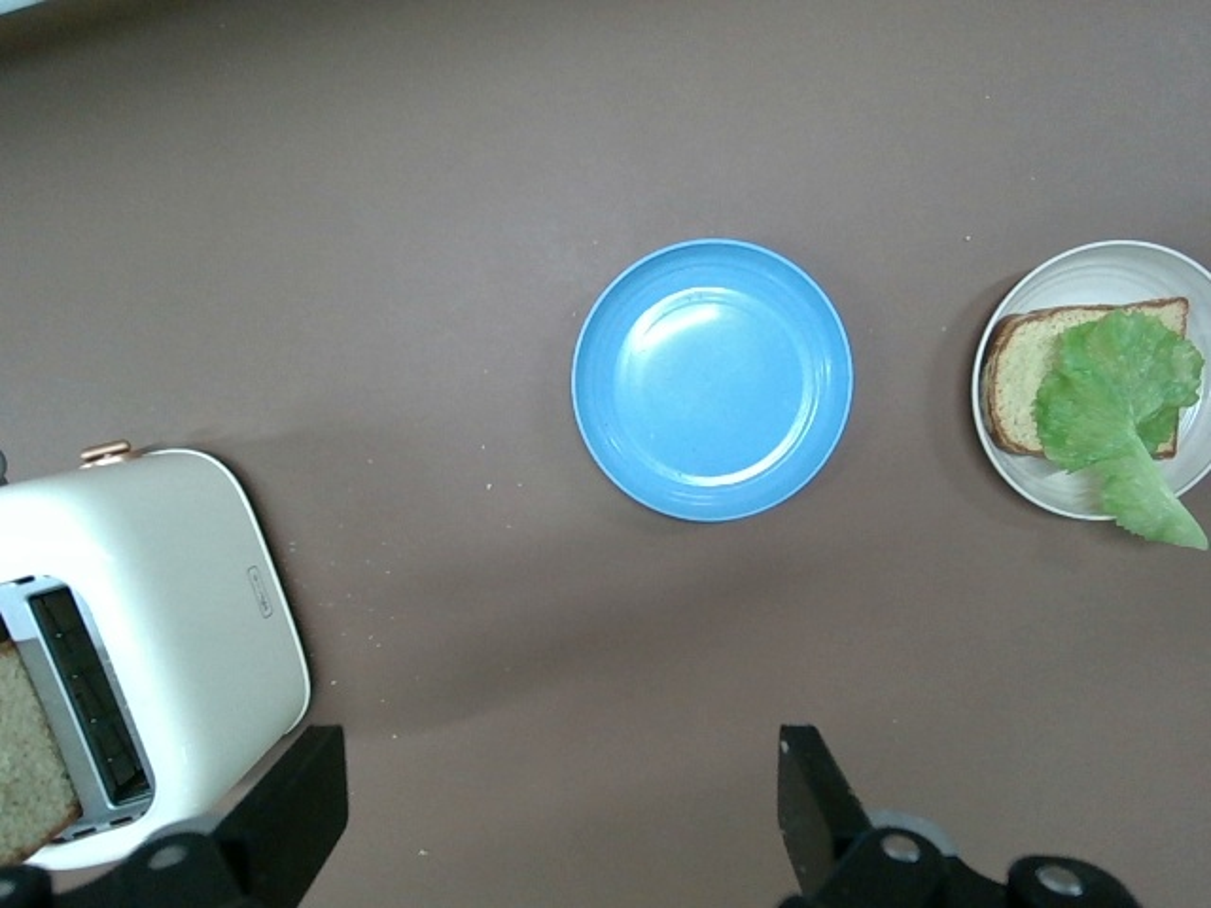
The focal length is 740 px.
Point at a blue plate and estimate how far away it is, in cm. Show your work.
Pixel: (712, 367)
Edges: (572, 381), (852, 381)
Size in pixels = 852 - 572 = 280 px
Actual size ≈ 19.9 cm
Distance = focal length × actual size / size in pixels = 740 × 19.9 / 280 = 52.6 cm
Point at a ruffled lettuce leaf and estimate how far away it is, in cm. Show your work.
Pixel: (1117, 388)
Edges: (1117, 311), (1122, 526)
Size in pixels = √((1122 - 1117)² + (526 - 311)²) = 215 px
Actual size ≈ 15.0 cm
Distance = focal length × actual size / size in pixels = 740 × 15.0 / 215 = 51.6 cm
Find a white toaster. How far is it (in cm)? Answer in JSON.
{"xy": [144, 613], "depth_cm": 40.3}
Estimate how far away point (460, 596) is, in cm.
56.0
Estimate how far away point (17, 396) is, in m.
0.542
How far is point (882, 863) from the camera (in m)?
0.100
